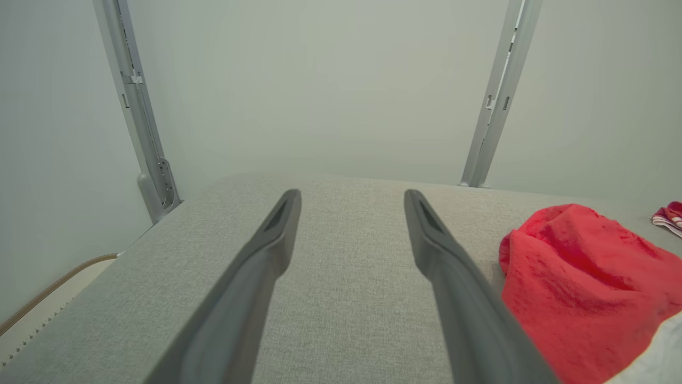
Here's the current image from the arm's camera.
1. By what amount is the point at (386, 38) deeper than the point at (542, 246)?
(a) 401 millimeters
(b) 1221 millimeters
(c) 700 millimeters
(a)
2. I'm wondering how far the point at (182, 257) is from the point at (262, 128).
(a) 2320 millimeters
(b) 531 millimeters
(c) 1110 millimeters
(b)
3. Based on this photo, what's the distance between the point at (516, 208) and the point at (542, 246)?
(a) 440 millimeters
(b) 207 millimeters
(b)
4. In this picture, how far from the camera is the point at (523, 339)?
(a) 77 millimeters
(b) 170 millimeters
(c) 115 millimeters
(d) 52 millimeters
(d)
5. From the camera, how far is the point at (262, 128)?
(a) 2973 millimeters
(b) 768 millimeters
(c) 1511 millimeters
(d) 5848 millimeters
(b)
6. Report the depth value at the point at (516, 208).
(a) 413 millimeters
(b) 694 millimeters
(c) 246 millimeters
(a)
